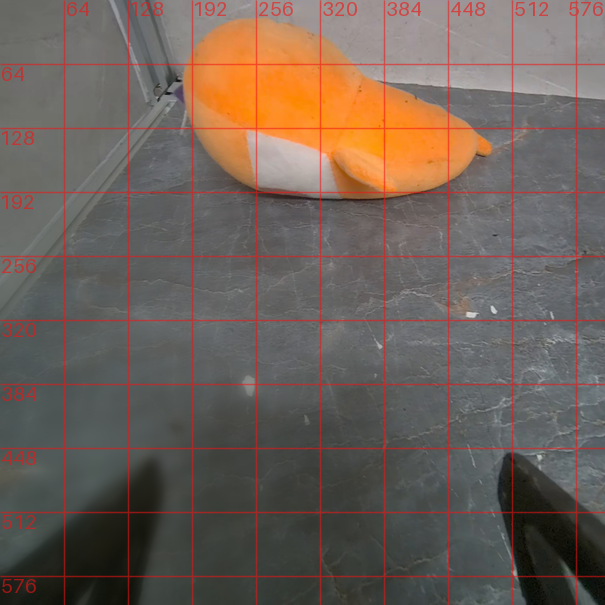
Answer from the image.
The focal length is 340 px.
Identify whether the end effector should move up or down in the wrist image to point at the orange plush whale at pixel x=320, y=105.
up
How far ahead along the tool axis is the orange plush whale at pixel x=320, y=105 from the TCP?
15.8 cm
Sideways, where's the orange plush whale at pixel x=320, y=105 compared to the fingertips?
left by 0.6 cm
